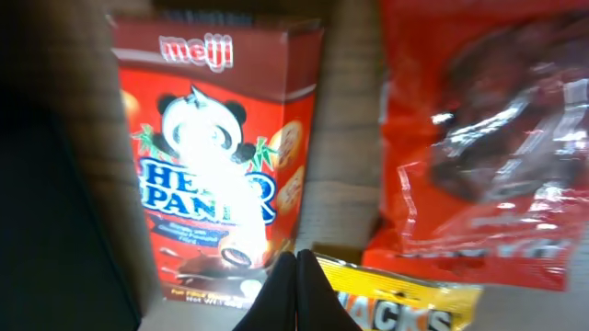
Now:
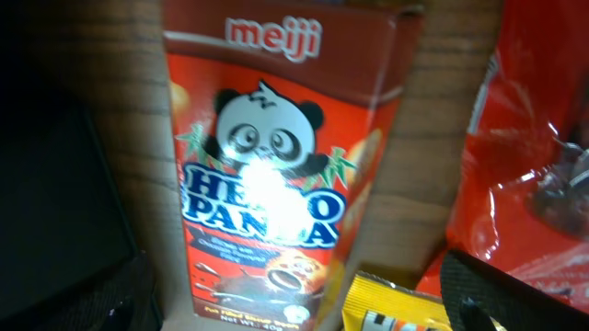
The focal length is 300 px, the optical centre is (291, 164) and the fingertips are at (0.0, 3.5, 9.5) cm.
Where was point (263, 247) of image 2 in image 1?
[213, 228]
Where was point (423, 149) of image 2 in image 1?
[349, 138]
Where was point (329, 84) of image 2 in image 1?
[246, 86]
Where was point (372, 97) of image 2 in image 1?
[281, 95]
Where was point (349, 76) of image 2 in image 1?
[260, 79]
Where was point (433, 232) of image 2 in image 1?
[370, 211]
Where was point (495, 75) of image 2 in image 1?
[389, 74]
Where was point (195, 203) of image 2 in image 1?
[152, 193]
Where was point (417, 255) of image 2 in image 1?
[360, 233]
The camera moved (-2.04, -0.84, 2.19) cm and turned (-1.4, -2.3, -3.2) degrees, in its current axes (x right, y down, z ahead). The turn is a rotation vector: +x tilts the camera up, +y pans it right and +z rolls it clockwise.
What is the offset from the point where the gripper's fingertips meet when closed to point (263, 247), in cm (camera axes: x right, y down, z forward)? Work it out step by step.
Match in image 1: (213, 228)
Lens distortion: small
Corrected for the turn = (213, 228) rotated by (1.4, 2.3, 3.2) degrees = (223, 216)
Shift in x = 223 − 263 = -40 px
Pixels from centre = 223 − 291 = -68 px
Depth = (focal length × move right − pixels from centre × move ahead) / shift = (300 × (-2.04) − (-68) × 2.19) / (-40) = (-612 − (-148.92)) / (-40) = -463.08 / (-40) = 11.6 cm
Right of the camera = (x − centre x) × depth / focal length = (263 − 291) × 11.6 / 300 = -1.1 cm
Down from the camera = (y − centre y) × depth / focal length = (247 − 164) × 11.6 / 300 = 3.2 cm
From the fingertips = (right, down, depth) − fingertips = (-1.1, 3.2, 11.6) − (0.0, 3.5, 9.5) = (-1.1, -0.3, 2.1) cm
Between the fingers? no
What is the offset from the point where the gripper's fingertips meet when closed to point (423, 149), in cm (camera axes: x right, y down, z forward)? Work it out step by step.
Match in image 1: (349, 138)
Lens distortion: small
Corrected for the turn = (349, 138) rotated by (1.4, 2.3, 3.2) degrees = (363, 134)
Shift in x = 363 − 423 = -60 px
Pixels from centre = 363 − 291 = 72 px
Depth = (focal length × move right − pixels from centre × move ahead) / shift = (300 × (-2.04) − 72 × 2.19) / (-60) = (-612 − 157.68) / (-60) = -769.68 / (-60) = 12.8 cm
Right of the camera = (x − centre x) × depth / focal length = (423 − 291) × 12.8 / 300 = 5.6 cm
Down from the camera = (y − centre y) × depth / focal length = (149 − 164) × 12.8 / 300 = -0.6 cm
From the fingertips = (right, down, depth) − fingertips = (5.6, -0.6, 12.8) − (0.0, 3.5, 9.5) = (5.6, -4.1, 3.3) cm
Between the fingers? no
